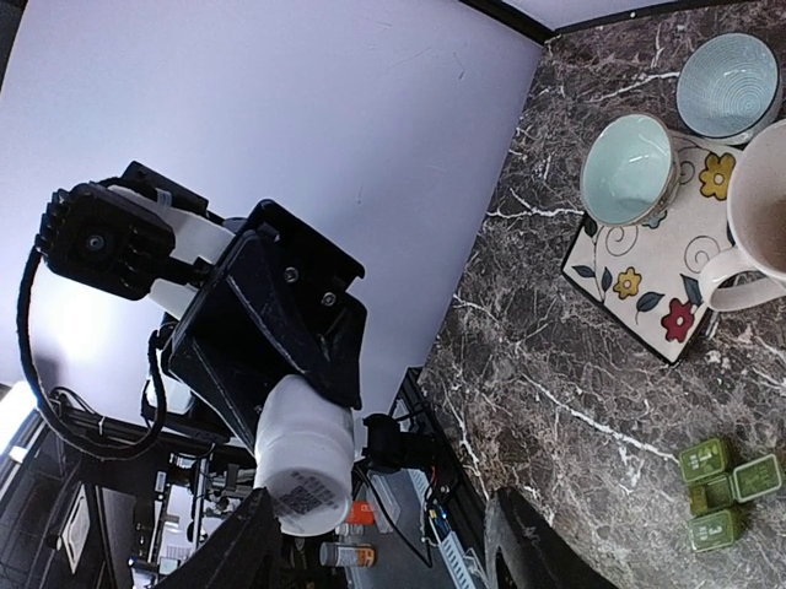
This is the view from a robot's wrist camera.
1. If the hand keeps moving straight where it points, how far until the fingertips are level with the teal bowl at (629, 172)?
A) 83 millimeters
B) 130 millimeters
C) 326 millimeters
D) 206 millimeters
C)
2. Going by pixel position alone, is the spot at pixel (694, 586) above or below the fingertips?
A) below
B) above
A)
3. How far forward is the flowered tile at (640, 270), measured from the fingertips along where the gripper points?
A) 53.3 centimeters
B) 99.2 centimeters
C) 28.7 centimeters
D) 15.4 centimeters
C)
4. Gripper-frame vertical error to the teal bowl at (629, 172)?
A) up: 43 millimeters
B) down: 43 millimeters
A)
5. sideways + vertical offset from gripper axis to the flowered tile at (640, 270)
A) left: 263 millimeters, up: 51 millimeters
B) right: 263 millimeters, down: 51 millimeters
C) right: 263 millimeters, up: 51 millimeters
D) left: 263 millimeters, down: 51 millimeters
B)
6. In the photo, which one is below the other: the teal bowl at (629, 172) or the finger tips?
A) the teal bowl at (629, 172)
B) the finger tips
B)
